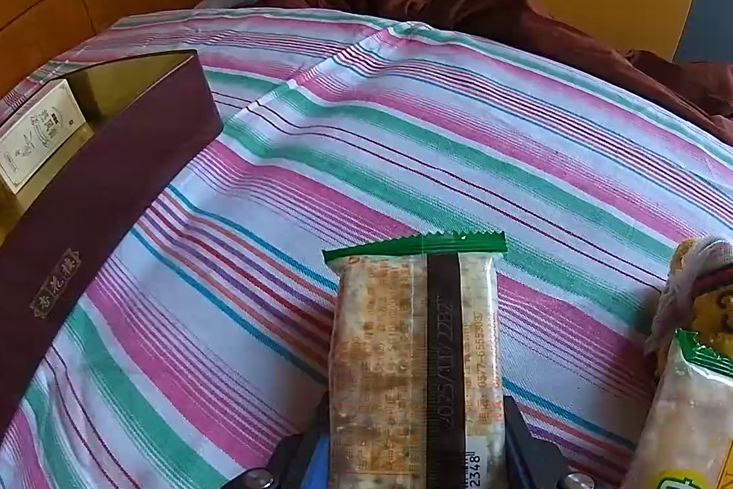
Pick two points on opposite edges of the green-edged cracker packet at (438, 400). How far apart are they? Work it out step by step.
True size ≈ 4.5 cm
Edges: (330, 401), (503, 400)
Size in the image = √((503 - 330)² + (401 - 400)²) = 173 px
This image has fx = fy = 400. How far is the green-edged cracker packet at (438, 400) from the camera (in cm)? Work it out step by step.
Depth = focal length · true size / size in the image = 400 · 4.5 / 173 = 10.4 cm
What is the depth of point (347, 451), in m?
0.094
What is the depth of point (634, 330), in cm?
14.1
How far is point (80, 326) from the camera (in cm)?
13.6
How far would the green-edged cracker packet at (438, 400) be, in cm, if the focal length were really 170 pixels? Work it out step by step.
Depth = focal length · true size / size in the image = 170 · 4.5 / 173 = 4.4 cm
